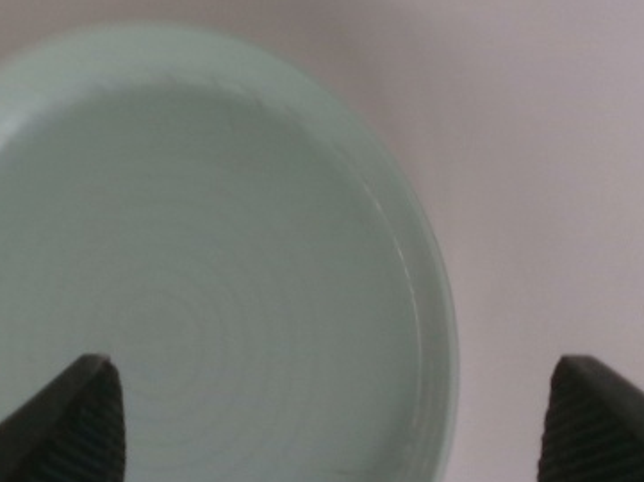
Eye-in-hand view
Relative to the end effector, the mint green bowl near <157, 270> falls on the left.
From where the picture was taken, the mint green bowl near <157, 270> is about 10.0 inches away.
